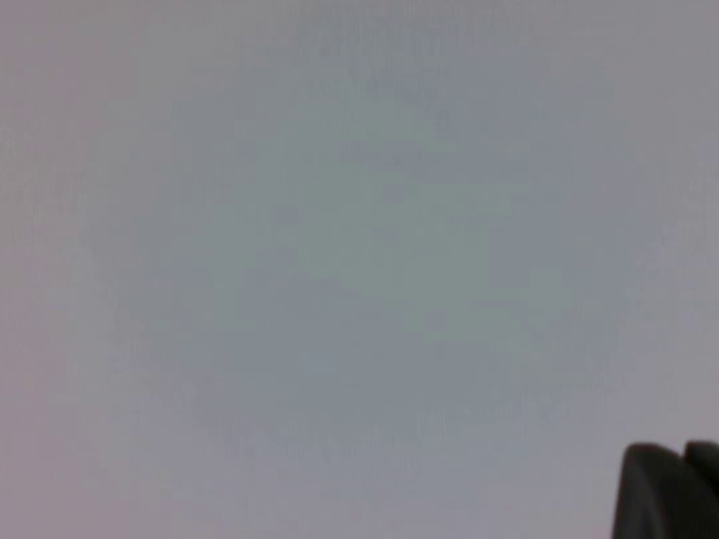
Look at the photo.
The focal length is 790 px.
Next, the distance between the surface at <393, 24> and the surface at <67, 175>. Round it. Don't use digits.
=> fourteen centimetres
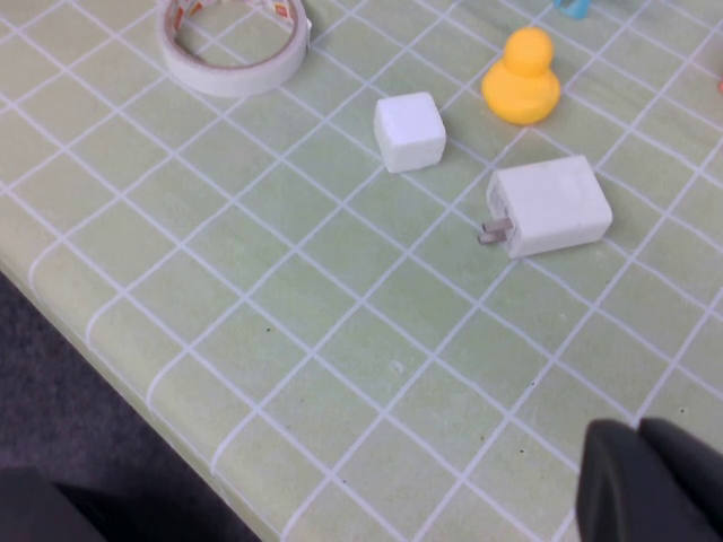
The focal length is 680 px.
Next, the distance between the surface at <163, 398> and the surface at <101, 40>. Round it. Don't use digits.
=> twenty-five centimetres
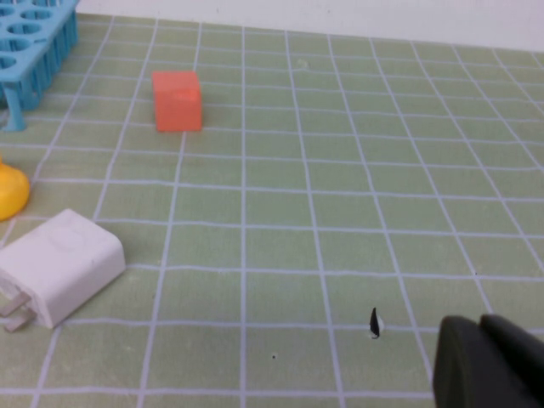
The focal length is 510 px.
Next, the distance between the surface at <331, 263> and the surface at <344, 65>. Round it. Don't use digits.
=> thirty centimetres
